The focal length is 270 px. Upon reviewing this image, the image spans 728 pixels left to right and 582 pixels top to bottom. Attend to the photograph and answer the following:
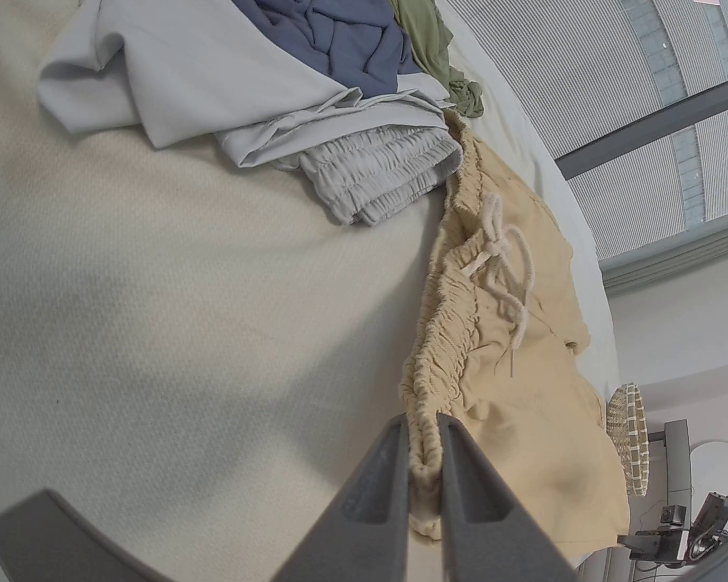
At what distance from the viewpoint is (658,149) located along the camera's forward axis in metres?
0.824

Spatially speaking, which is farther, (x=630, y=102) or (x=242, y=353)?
(x=630, y=102)

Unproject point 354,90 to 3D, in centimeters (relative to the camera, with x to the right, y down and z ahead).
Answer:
(-1.0, -11.8, 14.0)

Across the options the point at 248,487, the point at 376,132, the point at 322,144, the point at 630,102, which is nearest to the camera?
the point at 248,487

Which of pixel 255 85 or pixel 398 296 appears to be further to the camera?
pixel 398 296

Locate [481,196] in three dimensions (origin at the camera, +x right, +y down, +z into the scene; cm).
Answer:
(8.9, -7.3, 19.1)

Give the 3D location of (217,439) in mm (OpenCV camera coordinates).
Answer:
(-55, 54, 90)

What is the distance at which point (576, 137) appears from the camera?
1.092 m

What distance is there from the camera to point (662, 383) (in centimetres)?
107.0

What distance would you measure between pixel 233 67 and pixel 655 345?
2.310 m

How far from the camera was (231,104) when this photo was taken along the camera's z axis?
0.102 metres

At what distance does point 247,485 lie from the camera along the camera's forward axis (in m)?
0.091

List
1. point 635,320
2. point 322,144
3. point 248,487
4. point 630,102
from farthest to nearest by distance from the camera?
point 635,320 > point 630,102 > point 322,144 > point 248,487

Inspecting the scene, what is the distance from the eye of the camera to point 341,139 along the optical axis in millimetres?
137

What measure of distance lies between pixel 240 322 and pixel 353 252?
69 millimetres

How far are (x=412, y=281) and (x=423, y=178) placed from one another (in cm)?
7.5

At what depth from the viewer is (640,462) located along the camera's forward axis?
0.305 meters

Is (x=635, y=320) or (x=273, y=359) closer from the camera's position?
(x=273, y=359)

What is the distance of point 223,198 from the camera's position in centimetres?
11.2

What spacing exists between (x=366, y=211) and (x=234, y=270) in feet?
0.246

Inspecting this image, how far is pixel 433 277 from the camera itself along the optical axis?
15.2 cm

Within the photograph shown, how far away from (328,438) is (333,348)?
0.041 m

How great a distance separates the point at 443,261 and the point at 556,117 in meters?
1.610
